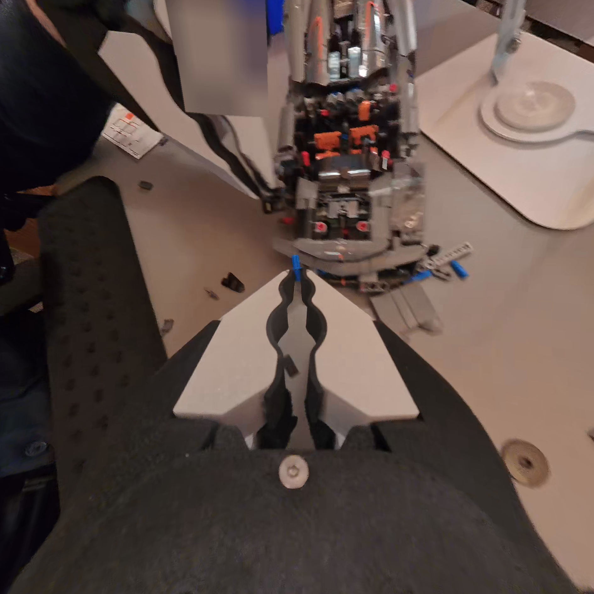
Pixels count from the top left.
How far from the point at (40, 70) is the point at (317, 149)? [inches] It's about 10.2 in.
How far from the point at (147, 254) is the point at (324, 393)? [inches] It's about 10.8 in.
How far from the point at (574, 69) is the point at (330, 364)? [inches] It's about 15.7 in.
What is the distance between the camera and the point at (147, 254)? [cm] Maybe 27.4 cm.
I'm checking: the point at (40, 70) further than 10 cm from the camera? yes
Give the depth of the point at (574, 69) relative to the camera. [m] Around 0.249 m.
